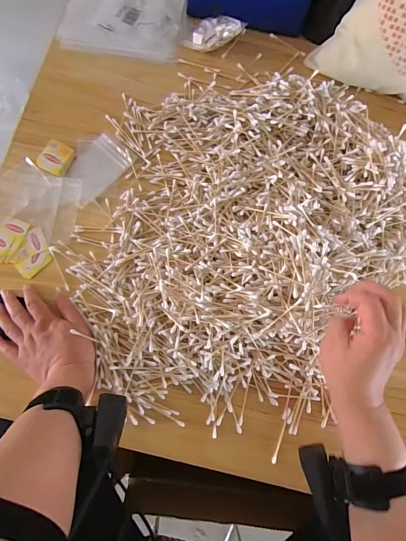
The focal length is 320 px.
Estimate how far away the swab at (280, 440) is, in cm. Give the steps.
Edge pixels: (287, 409), (273, 464)
Physical span ≈ 7.8 cm
Span in pixels = √((287 − 273)² + (464 − 409)²) = 57 px
Depth = focal length × physical span ÷ span in pixels = 320 × 7.8 ÷ 57 = 43.8 cm
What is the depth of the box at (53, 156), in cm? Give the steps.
Edge pixels: (63, 143), (47, 173)
Physical span ≈ 5.1 cm
Span in pixels = √((63 − 47)² + (173 − 143)²) = 34 px
Depth = focal length × physical span ÷ span in pixels = 320 × 5.1 ÷ 34 = 48.0 cm
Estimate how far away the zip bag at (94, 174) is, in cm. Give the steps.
Edge pixels: (79, 202), (130, 155)
Physical span ≈ 10.7 cm
Span in pixels = √((130 − 79)² + (202 − 155)²) = 69 px
Depth = focal length × physical span ÷ span in pixels = 320 × 10.7 ÷ 69 = 49.6 cm
